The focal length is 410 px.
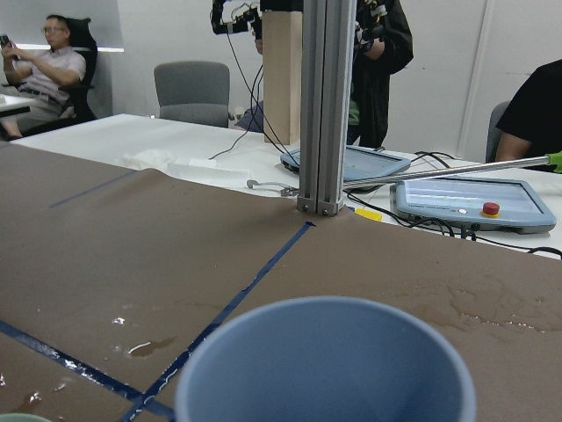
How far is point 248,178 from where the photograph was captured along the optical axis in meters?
1.047

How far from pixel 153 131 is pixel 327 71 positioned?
1.087 metres

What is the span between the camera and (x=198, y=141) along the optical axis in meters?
1.354

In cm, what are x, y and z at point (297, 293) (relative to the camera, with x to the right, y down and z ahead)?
(1.7, 9.3, 45.2)

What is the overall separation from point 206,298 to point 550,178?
3.312 feet

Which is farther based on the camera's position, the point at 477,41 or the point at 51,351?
the point at 477,41

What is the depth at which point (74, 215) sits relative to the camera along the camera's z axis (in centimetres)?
62.0

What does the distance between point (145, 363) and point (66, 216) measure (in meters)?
0.354

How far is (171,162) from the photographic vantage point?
113.2 cm

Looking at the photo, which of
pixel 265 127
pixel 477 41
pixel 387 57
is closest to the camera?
pixel 265 127

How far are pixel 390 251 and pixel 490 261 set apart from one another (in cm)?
12.4

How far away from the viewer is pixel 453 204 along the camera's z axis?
2.746 feet

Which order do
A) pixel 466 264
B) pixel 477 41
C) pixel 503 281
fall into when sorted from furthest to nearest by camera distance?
pixel 477 41 > pixel 466 264 > pixel 503 281

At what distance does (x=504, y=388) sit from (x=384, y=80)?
4.799 ft

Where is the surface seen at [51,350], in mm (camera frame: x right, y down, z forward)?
(-212, 129, 372)

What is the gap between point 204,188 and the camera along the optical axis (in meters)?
0.718

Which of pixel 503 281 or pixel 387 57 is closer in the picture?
pixel 503 281

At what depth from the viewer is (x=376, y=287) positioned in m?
0.463

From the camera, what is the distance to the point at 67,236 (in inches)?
22.07

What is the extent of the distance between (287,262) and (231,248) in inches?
3.19

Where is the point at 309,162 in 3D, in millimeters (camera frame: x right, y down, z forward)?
(40, -69, 593)

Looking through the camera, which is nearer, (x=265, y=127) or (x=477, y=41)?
(x=265, y=127)

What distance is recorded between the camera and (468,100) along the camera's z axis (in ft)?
7.303
